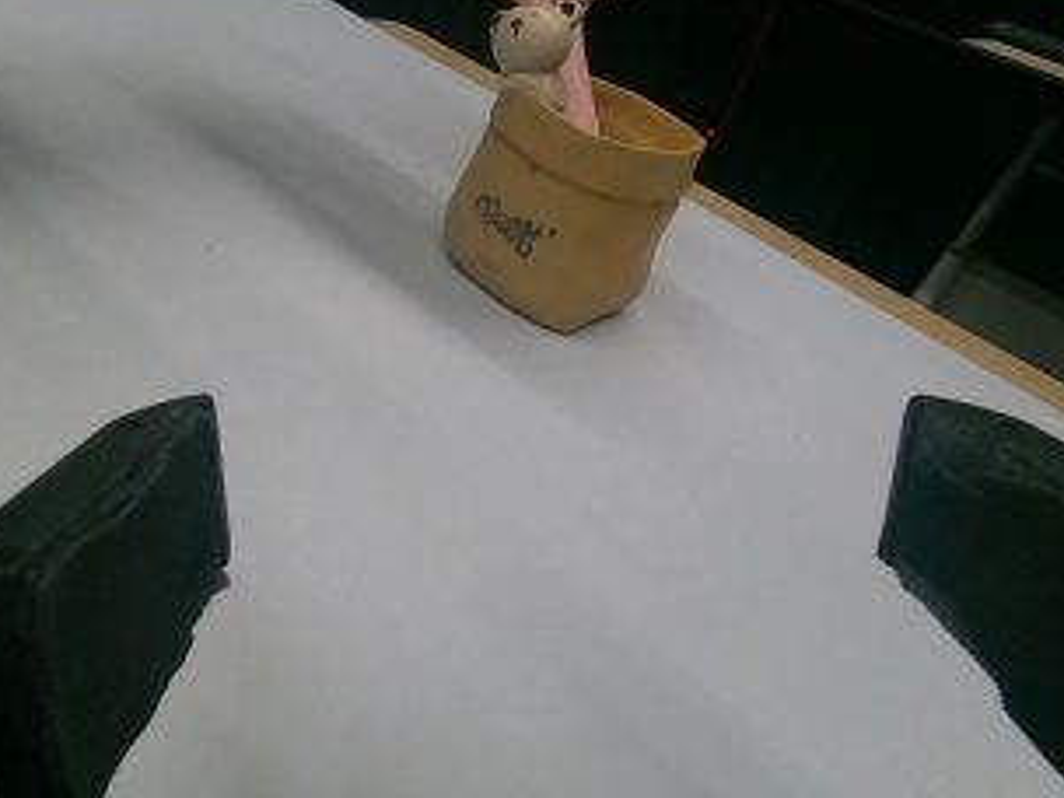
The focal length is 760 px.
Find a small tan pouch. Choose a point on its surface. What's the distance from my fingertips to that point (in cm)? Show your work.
Where the fingertips would meet: at (552, 422), depth ≈ 11.2 cm
Small tan pouch: at (561, 204), depth ≈ 26.6 cm
Forward = object depth - fingertip depth = 26.6 - 11.2 = 15.4 cm
Right of the fingertips ≈ 1.6 cm
Down from the fingertips ≈ -6.7 cm
Distance = √(forward² + right² + down²) = √(15.4² + 1.6² + (-6.7)²) = 16.9 cm
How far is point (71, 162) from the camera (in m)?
0.301
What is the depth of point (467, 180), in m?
0.297
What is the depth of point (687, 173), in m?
0.270
